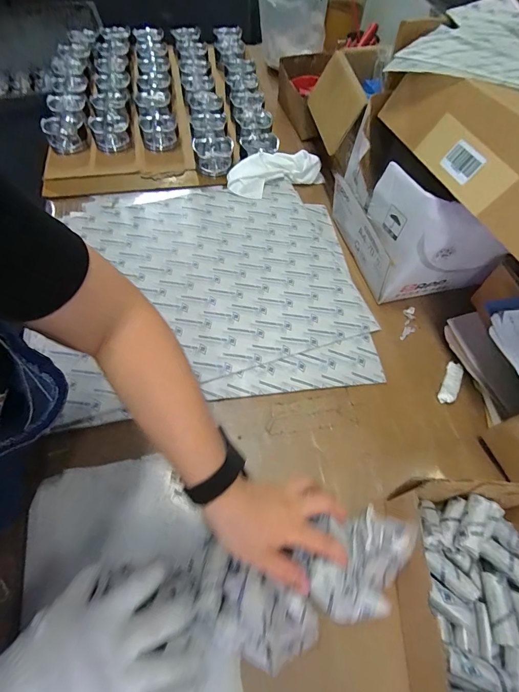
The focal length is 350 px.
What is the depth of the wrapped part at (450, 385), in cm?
52.1
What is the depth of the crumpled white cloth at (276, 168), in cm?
73.3
